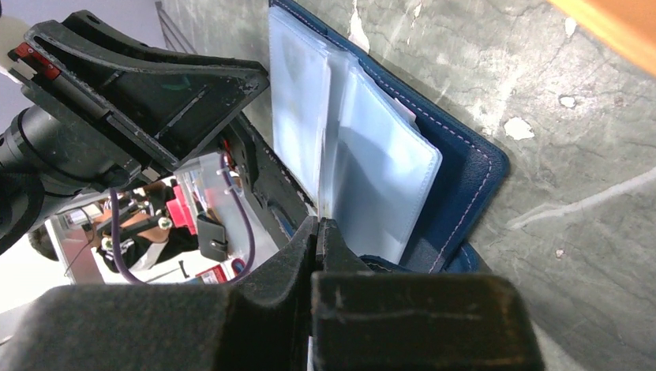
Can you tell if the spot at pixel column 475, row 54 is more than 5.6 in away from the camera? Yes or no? no
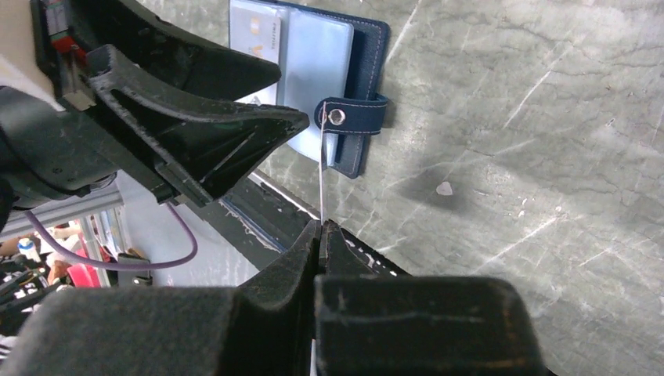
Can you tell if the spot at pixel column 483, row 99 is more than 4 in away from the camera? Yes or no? yes
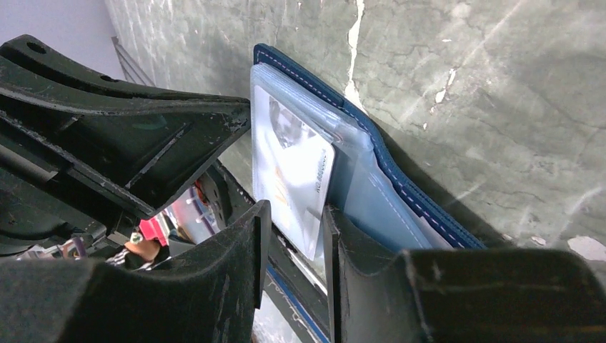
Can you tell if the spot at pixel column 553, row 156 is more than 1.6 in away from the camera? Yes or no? yes
